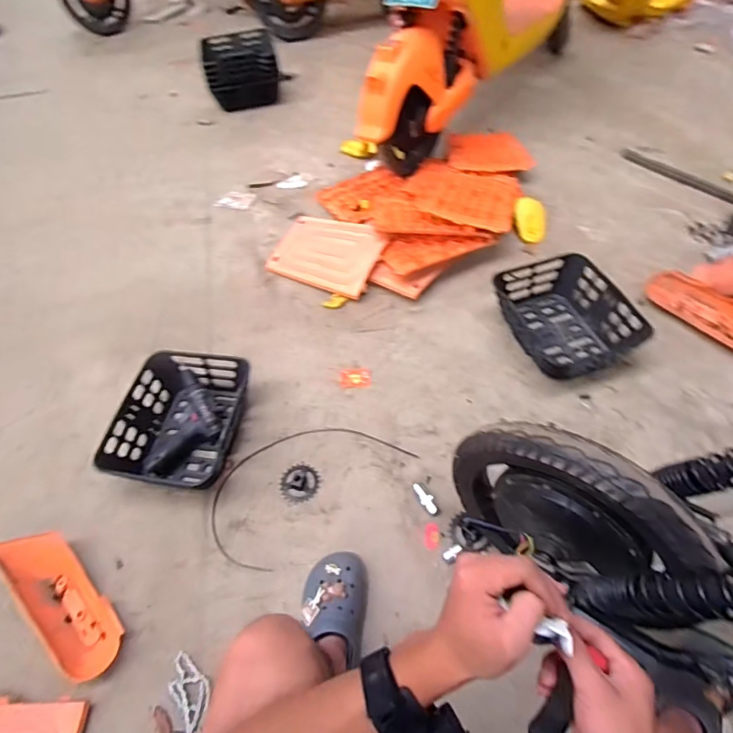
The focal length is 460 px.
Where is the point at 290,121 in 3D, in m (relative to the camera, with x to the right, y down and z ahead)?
(-0.329, -1.057, 1.998)

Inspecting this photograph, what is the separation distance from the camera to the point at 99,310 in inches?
56.17

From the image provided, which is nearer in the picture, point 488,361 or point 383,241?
point 488,361

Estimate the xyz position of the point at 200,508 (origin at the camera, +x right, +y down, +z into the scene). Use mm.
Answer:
(-359, 306, 983)

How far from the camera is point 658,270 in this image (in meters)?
1.245

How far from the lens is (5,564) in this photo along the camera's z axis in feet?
2.952

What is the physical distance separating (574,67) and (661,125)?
0.588 m

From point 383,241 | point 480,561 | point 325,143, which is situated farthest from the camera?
point 325,143

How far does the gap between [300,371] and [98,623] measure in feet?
2.206

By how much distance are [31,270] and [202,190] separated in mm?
646

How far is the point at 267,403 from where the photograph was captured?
112.7 cm

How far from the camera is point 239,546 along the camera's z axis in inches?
36.77

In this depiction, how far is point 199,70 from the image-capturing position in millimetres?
2186

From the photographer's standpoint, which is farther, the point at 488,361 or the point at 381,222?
the point at 381,222

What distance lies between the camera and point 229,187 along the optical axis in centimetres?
177.2

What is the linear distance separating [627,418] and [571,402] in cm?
12.2

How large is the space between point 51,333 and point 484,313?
127.7 centimetres

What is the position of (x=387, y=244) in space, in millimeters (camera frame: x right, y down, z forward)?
(61, -357, 1364)

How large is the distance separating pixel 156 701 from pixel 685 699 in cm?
84.2

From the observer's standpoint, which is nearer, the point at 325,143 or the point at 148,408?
the point at 148,408

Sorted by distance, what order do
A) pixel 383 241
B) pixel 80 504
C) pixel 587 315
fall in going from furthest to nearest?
pixel 383 241
pixel 587 315
pixel 80 504

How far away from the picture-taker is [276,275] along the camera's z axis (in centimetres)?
139.9

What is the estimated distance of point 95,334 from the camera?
4.579ft
